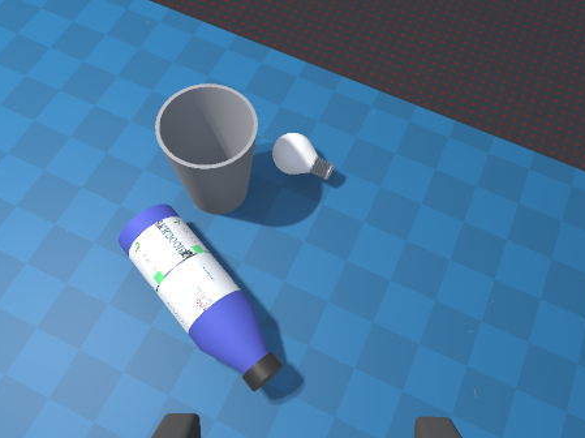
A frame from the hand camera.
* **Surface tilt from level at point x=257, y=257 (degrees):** 0
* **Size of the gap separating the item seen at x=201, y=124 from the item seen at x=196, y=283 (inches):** 0.8
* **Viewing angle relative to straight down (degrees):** 25
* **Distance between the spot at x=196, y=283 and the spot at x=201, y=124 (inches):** 5.5
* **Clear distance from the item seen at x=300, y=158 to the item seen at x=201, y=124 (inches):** 1.0
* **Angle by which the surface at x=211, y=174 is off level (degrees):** 85
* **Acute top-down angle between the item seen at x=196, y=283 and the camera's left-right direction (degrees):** 50
